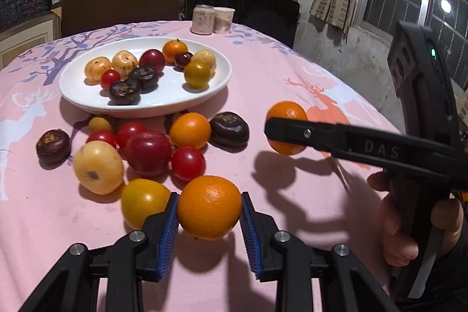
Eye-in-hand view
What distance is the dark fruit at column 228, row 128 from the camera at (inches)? around 7.9 in
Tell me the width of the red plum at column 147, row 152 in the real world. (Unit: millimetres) around 38 mm
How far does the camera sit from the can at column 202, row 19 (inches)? around 19.6 in
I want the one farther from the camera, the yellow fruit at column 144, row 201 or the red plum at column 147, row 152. the red plum
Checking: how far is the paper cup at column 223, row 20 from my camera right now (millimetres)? around 529 mm
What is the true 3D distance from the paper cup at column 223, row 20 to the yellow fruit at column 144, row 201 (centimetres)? around 59.8 cm
